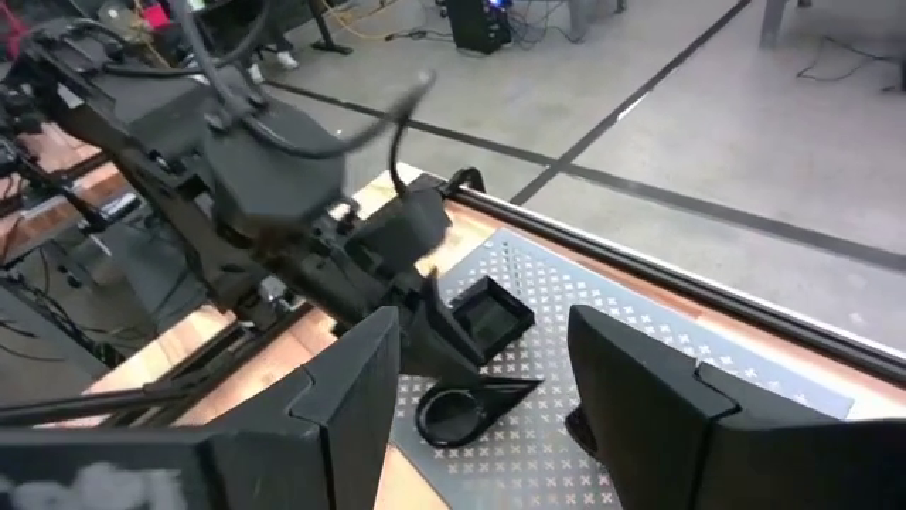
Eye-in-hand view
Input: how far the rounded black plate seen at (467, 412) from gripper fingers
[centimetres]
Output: Around 25.8 centimetres to the rounded black plate seen at (467, 412).
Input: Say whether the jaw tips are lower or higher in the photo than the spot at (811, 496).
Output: The jaw tips are higher in the photo.
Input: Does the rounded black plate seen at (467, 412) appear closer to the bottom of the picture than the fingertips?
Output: Yes.
